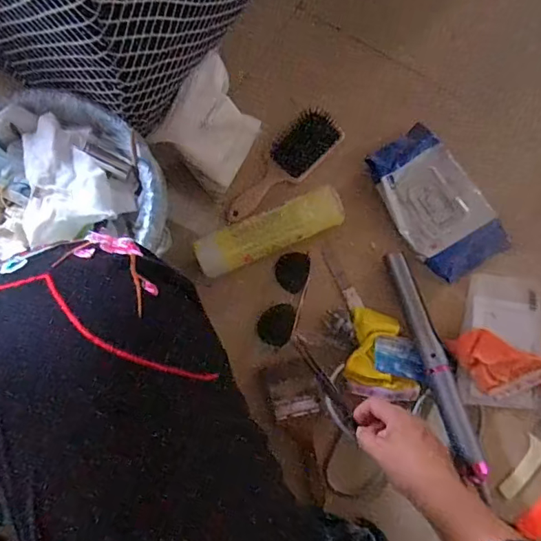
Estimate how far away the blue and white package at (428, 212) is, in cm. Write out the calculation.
Edges: (387, 143), (477, 268)
Physical span ≈ 21.6 cm
Apparent span = √((477 − 387)² + (268 − 143)²) = 154 px
Focal length ≈ 480 px
Depth = focal length × physical span / apparent span = 480 × 21.6 / 154 = 67.3 cm
